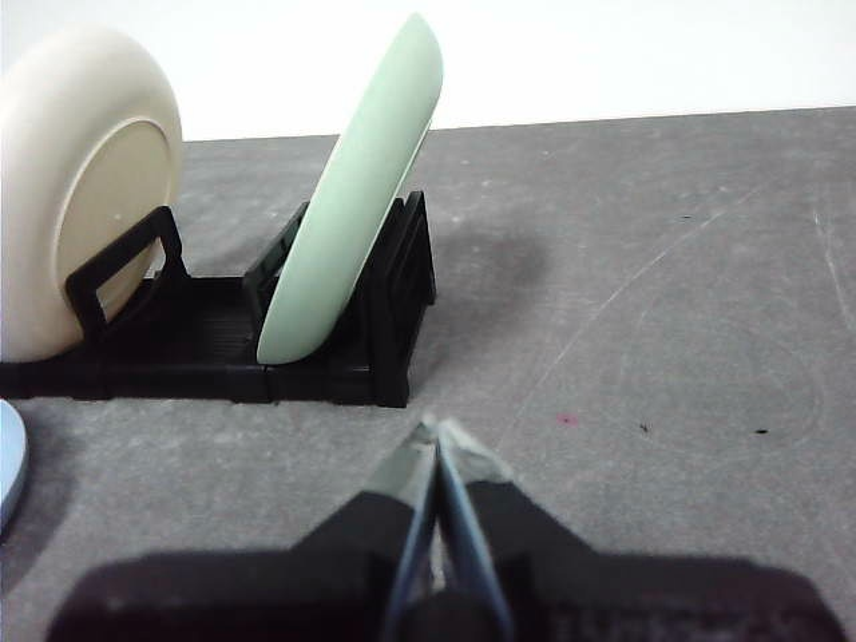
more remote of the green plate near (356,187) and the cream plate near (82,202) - the cream plate
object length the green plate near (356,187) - 174 mm
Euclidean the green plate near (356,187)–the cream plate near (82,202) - 163 mm
